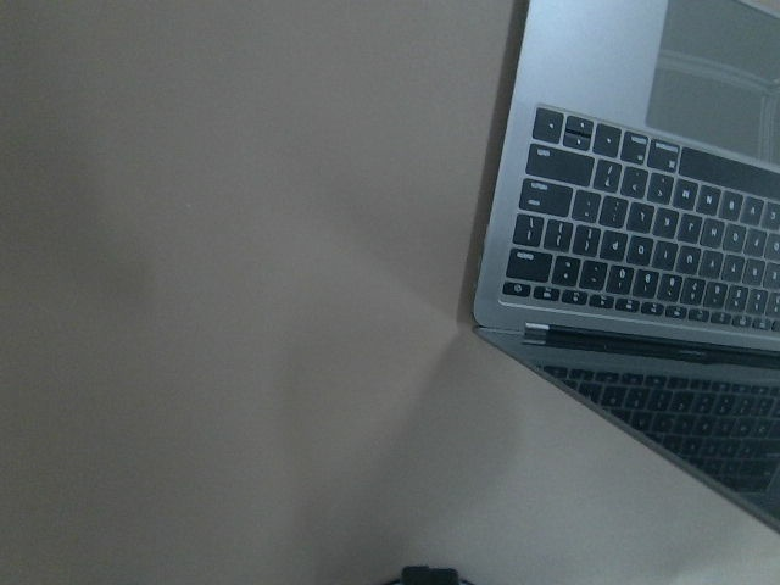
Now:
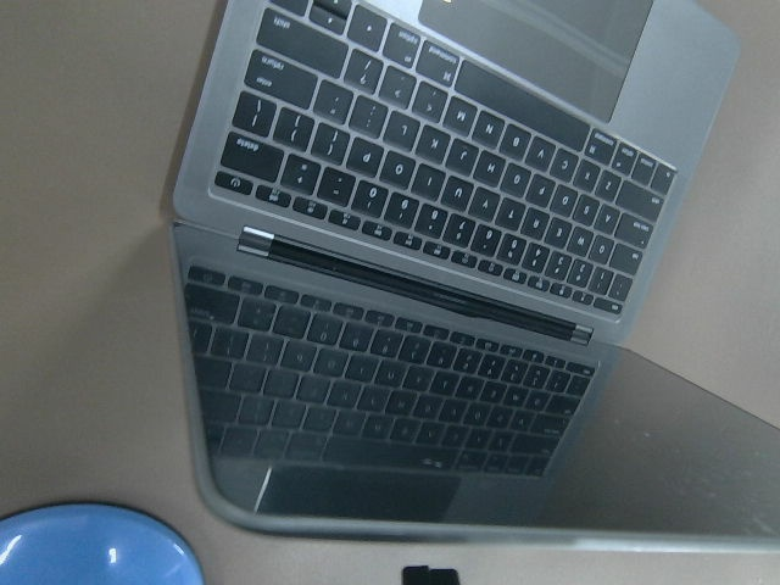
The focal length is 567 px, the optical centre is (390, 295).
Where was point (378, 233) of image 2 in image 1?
[628, 307]
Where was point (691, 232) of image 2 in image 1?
out of view
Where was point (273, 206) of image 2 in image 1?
[547, 302]
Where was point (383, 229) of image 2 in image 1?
[632, 303]
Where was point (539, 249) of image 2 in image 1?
[759, 293]
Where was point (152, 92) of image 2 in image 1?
[450, 228]
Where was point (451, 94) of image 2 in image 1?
[676, 178]
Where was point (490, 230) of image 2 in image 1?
[718, 286]
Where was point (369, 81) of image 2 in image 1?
[612, 182]
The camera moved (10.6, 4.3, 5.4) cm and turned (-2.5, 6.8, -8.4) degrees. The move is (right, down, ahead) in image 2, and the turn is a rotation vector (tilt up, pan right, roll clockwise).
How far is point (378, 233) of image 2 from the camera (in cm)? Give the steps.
Same point in image 1: (628, 307)
Lens distortion: small
With the camera's turn undone = (628, 307) rotated by (2.5, -6.8, 8.4) degrees = (550, 311)
Disparity in x = 550 − 378 = 172 px
Pixels from centre = 550 − 390 = 160 px
Depth = (focal length × move right − pixels from centre × move ahead) / disparity = (567 × 10.6 − 160 × 5.4) / 172 = (6010.2 − 864) / 172 = 5146.2 / 172 = 29.9 cm
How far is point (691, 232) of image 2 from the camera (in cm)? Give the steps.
Same point in image 1: out of view, so can't triangulate
Estimated depth ≈ 40.3 cm
